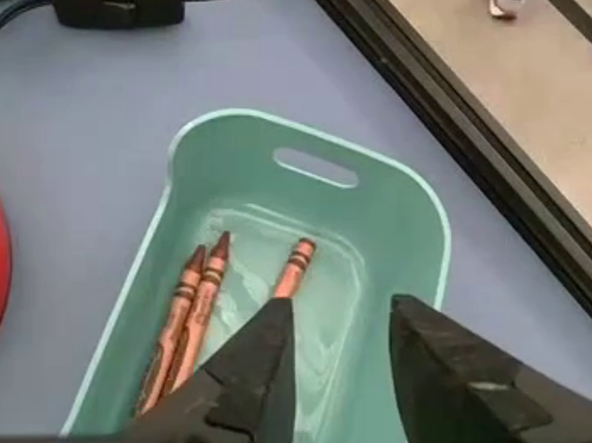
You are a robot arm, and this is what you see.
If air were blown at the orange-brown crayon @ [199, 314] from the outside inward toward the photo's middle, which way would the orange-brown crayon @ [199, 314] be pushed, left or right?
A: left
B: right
B
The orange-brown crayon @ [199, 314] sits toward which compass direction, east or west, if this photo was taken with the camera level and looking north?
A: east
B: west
B
